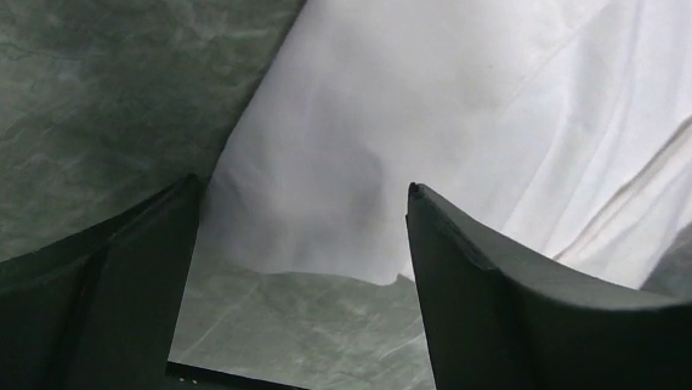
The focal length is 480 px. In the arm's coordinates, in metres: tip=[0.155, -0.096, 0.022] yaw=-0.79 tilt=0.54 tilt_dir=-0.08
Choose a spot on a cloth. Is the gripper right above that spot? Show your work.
Cloth: pixel (497, 46)
Spot straight below the gripper: (283, 163)
Error right in the picture ~ 0.082 m
Error up in the picture ~ 0.031 m
Picture right, in the arm's axes = (cos(yaw), sin(yaw)) = (cos(-0.79), sin(-0.79)) = (0.704, -0.710)
Picture up, in the arm's axes = (-sin(yaw), cos(yaw)) = (0.710, 0.704)
Move = error right * picture right + error up * picture up = 0.082 * (0.704, -0.710) + 0.031 * (0.710, 0.704) = (0.080, -0.036) m
Target = tip + move = (0.155, -0.096) + (0.080, -0.036) = (0.235, -0.132) m
Distance to move = sqrt(0.080**2 + (-0.036)**2) = 0.088 m
Lined up (within 0.02 m)? 0.088 >= 0.02, so no
